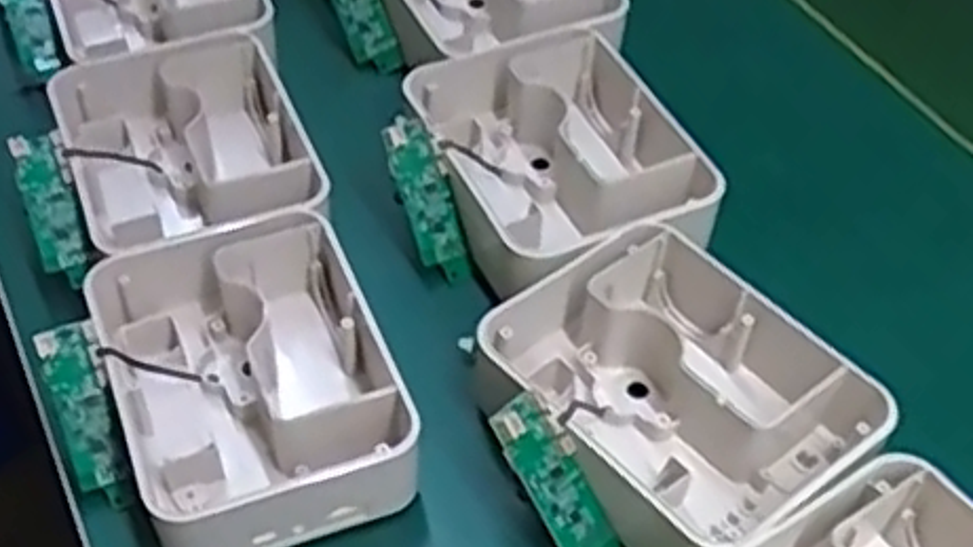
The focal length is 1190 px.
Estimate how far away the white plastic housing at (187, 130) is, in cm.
52.2
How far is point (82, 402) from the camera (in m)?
0.440
